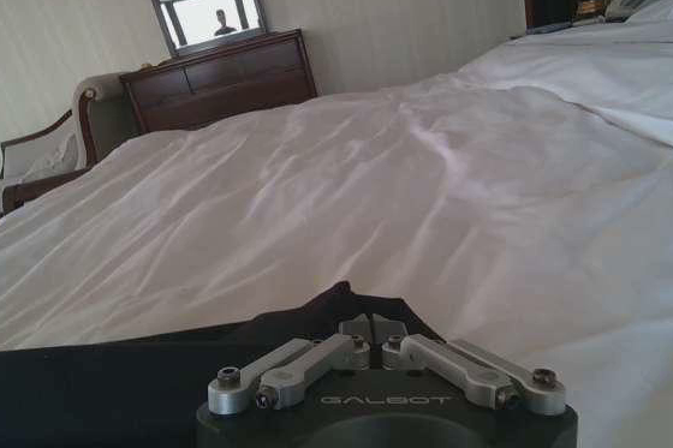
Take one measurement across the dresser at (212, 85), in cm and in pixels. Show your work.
Actual size ~ 114.5 cm
Edge pixels: (133, 106), (308, 61)
Size in pixels = sqrt((308 - 133)**2 + (106 - 61)**2) = 181 px
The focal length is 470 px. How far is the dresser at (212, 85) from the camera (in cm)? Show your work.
Distance from the camera = focal length * actual size / size in pixels = 470 * 114.5 / 181 = 297.3 cm
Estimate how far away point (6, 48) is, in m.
3.234
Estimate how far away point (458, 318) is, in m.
0.334
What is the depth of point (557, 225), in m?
0.406
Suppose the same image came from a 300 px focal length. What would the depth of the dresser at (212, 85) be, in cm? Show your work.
Distance from the camera = focal length * actual size / size in pixels = 300 * 114.5 / 181 = 189.8 cm
